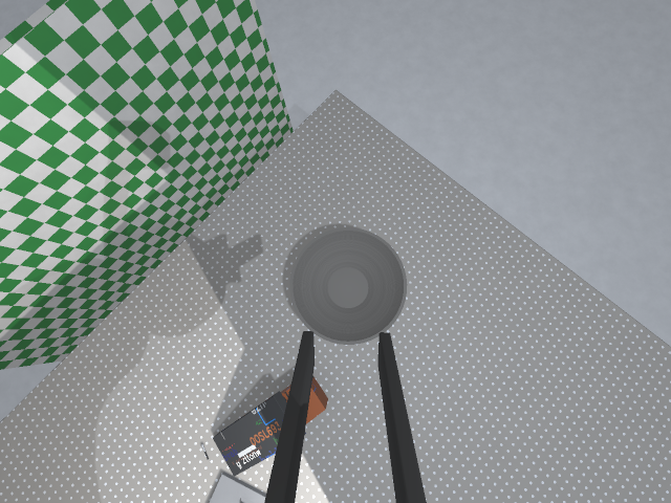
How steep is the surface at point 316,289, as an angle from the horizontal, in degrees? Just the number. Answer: 44
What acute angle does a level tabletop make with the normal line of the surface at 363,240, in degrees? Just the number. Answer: 36
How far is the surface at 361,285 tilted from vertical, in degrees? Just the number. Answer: 90
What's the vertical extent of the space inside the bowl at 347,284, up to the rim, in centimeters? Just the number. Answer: 5.8
